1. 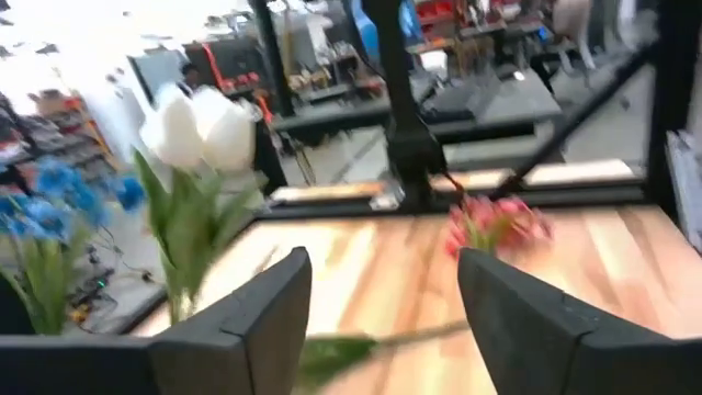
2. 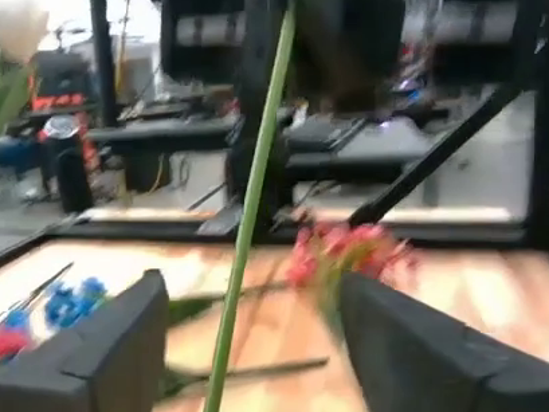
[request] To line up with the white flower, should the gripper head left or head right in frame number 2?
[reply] Left.
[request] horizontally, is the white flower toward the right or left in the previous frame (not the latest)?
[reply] Left.
